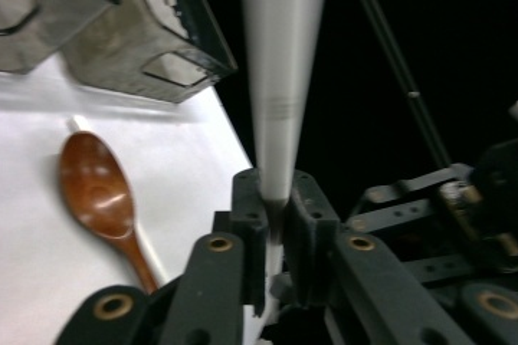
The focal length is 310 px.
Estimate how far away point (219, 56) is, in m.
0.33
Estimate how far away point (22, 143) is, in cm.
16.6
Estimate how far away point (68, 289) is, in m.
0.15
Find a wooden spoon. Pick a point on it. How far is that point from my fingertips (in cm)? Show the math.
Where the fingertips would meet: at (270, 193), depth ≈ 11.4 cm
Wooden spoon: at (97, 193), depth ≈ 17.6 cm
Ahead = object depth − fingertip depth = 17.6 − 11.4 = 6.2 cm
Right of the fingertips ≈ -9.3 cm
Down from the fingertips ≈ 0.4 cm
Distance = √(ahead² + right² + down²) = √(6.2² + (-9.3)² + 0.4²) = 11.2 cm
